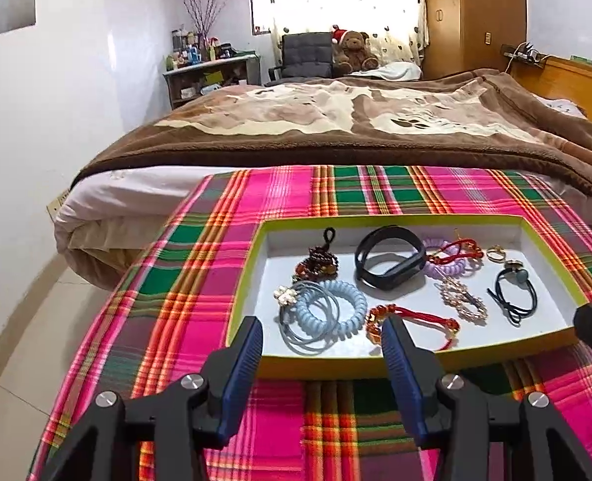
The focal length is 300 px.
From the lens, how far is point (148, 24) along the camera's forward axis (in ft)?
5.487

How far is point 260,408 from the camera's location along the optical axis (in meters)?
0.172

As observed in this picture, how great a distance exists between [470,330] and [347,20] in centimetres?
272.2

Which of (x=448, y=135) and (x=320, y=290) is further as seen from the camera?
(x=448, y=135)

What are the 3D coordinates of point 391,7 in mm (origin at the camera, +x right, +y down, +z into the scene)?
(763, -2005, 1931)

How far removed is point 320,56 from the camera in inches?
84.59

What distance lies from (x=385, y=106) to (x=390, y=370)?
117.7 cm

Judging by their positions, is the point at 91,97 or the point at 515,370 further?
the point at 91,97

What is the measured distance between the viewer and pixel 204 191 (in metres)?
0.427

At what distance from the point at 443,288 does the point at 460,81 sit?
186.8cm

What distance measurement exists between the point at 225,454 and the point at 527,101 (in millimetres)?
1548

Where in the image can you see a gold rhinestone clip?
[464, 299]

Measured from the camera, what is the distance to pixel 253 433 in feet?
0.517

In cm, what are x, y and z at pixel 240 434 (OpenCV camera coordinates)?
(-3.6, 11.8, 15.7)

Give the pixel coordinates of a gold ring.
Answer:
(497, 254)

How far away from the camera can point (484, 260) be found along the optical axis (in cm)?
25.7

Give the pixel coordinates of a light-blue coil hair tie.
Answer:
(331, 307)

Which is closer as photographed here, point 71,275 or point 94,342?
point 94,342

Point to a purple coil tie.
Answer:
(453, 269)

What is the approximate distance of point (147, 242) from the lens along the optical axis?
0.620 m

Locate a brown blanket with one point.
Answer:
[350,117]

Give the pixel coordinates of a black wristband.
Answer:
(389, 263)

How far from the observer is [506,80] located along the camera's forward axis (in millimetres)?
1276
